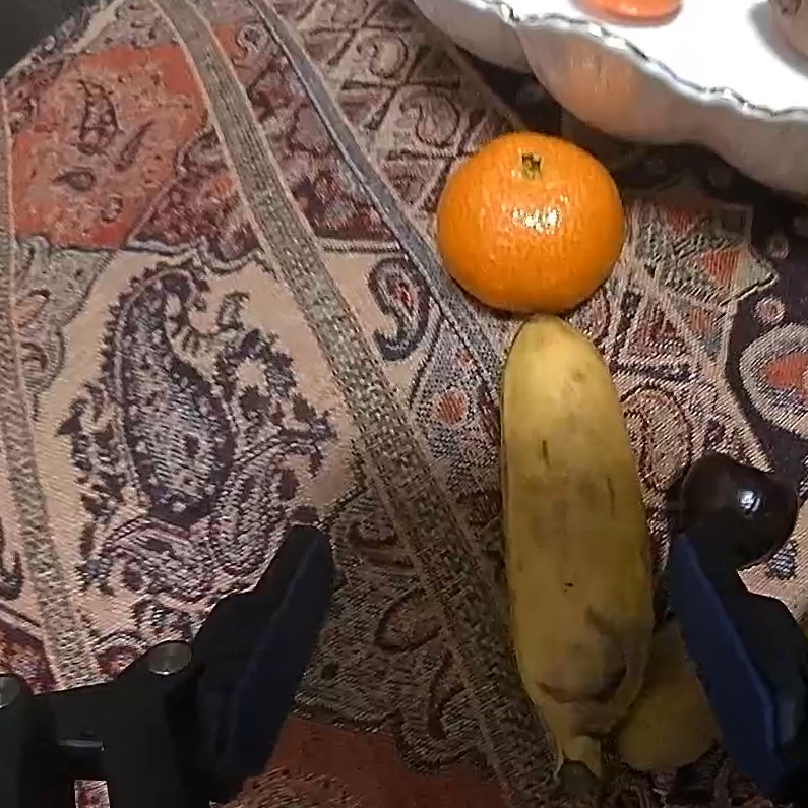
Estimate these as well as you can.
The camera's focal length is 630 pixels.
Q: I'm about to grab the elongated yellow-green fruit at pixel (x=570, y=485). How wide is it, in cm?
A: 2.9
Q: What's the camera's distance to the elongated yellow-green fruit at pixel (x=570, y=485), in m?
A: 0.122
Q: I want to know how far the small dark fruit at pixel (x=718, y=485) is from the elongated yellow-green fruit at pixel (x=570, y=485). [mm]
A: 33
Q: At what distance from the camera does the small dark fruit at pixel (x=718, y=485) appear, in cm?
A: 12.7
